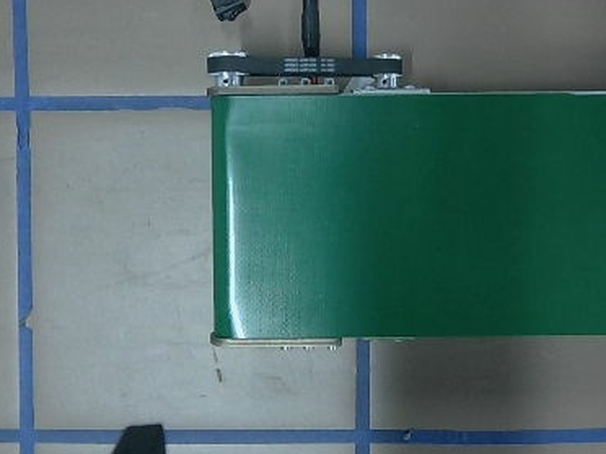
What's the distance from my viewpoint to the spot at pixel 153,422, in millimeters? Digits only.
556
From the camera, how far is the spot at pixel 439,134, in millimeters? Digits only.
452
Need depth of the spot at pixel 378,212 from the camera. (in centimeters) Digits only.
46
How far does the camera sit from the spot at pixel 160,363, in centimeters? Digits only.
55
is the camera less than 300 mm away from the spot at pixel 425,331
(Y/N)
N.
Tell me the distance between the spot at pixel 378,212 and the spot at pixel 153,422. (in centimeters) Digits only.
23
